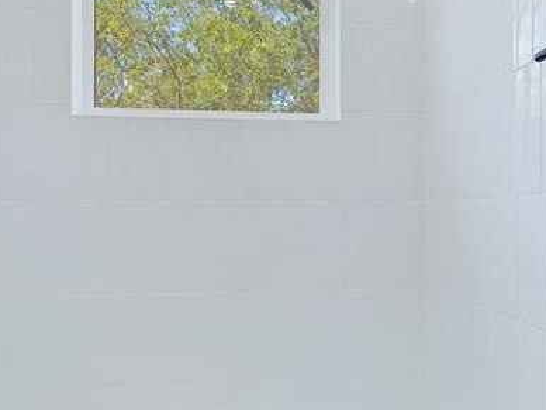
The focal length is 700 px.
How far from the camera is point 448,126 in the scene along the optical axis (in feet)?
6.30

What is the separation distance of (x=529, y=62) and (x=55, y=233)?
1345mm

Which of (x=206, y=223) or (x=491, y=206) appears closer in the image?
(x=491, y=206)

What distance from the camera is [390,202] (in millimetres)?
2138

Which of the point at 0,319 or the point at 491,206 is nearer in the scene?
the point at 491,206

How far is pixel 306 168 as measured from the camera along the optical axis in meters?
2.11

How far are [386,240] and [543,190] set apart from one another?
2.72ft

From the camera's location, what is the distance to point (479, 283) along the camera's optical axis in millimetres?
1691

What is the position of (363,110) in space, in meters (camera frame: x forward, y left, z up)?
(2.13, -0.28, 0.29)

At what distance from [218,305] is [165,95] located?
0.65 m

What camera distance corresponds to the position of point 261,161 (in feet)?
6.86

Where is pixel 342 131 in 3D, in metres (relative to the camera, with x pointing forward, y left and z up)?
(2.12, -0.21, 0.22)

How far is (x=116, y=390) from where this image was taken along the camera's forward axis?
2.06 metres

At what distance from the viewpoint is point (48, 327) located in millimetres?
2033

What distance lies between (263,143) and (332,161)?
0.22 metres

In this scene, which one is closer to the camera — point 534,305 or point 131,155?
point 534,305

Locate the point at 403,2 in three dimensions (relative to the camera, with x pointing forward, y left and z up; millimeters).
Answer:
(2141, -403, 623)

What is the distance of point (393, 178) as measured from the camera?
214cm

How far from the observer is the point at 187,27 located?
7.18ft

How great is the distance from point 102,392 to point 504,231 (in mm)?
1225

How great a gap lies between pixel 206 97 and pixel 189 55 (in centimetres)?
14
